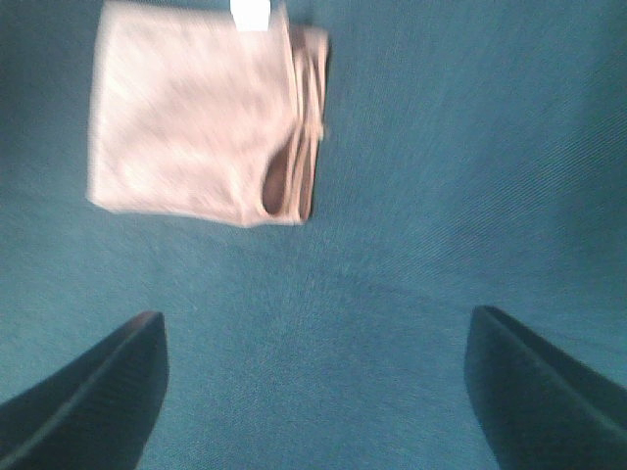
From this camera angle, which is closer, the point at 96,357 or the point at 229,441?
the point at 96,357

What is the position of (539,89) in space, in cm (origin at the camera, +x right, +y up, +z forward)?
(15.6, 8.9, 34.2)

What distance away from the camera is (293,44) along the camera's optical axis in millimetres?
386

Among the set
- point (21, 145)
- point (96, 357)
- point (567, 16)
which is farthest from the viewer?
point (21, 145)

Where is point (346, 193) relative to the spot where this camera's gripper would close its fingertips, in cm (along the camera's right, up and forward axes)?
(2.5, 5.0, 25.7)

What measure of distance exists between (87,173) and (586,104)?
39.8cm

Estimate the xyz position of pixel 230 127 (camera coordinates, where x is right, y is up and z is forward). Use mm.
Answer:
(-68, 74, 400)

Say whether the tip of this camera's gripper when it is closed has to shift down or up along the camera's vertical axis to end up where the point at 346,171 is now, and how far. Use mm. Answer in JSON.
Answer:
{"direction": "up", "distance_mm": 67}

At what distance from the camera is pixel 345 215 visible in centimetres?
37.7

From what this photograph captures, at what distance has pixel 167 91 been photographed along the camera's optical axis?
415mm

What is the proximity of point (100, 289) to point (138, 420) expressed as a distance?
1.187 feet

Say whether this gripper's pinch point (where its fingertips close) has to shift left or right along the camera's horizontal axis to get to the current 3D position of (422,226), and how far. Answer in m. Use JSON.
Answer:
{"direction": "right", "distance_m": 0.080}

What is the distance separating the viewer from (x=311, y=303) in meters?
0.384

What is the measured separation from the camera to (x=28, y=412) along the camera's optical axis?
0.075 m

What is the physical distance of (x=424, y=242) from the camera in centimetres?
36.3

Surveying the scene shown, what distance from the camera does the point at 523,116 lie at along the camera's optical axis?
1.132ft

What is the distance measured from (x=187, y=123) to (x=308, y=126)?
104 millimetres

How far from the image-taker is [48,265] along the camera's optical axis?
0.445 m

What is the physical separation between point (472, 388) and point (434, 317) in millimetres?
252

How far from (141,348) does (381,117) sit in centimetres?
29.9

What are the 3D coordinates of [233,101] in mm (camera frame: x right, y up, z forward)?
(-65, 95, 400)

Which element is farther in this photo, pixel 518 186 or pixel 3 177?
pixel 3 177

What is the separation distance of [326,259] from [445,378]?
0.122 m

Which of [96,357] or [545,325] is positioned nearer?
[96,357]

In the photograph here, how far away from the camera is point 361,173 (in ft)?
1.227

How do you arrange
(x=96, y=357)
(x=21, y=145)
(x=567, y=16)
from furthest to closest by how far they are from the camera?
(x=21, y=145) → (x=567, y=16) → (x=96, y=357)

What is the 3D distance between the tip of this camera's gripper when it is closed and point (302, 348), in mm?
275
